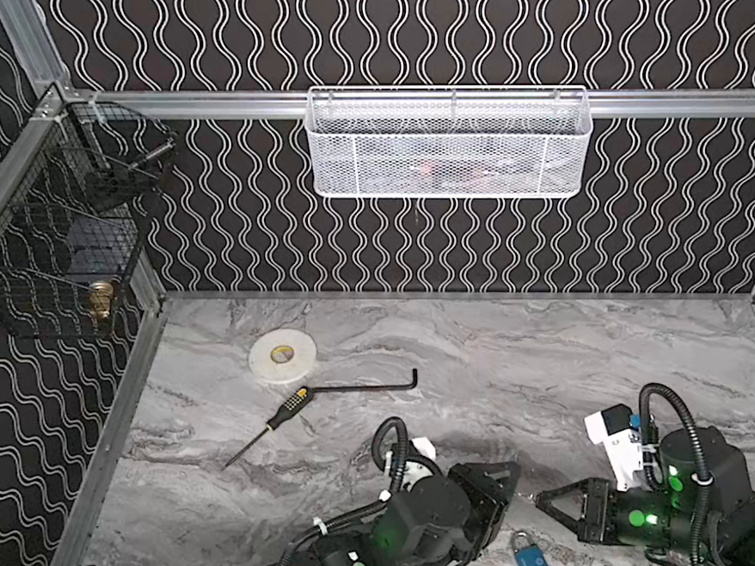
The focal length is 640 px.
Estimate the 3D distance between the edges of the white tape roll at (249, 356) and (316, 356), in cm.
11.8
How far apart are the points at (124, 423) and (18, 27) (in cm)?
59.0
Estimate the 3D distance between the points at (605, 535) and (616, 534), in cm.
1.6
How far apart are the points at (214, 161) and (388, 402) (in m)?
0.489
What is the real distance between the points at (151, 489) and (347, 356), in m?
0.380
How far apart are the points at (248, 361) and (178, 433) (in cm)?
17.0
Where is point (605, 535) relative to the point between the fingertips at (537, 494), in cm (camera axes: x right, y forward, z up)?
5.3, -9.1, -2.3
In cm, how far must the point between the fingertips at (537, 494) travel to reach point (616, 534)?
10.8
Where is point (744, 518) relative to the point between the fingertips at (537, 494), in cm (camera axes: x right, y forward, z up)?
15.7, -16.0, 1.1
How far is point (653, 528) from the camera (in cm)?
62.0
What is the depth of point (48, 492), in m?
0.927
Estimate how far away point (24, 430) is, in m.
0.871
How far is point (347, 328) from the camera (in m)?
1.172
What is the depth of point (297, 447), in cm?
101.7
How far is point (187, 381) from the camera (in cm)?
109.8
